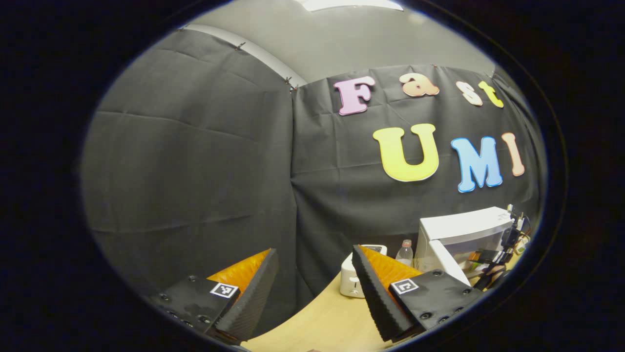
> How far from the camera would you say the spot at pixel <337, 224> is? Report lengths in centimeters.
78.3 cm
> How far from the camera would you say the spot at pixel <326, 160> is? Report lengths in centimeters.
85.4 cm
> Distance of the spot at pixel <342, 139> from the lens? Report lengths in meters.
0.845 m
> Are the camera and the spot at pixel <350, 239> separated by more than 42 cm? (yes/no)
Yes
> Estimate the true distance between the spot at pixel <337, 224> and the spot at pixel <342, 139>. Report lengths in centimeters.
53.1 cm
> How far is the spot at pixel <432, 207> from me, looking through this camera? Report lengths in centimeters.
57.9 cm
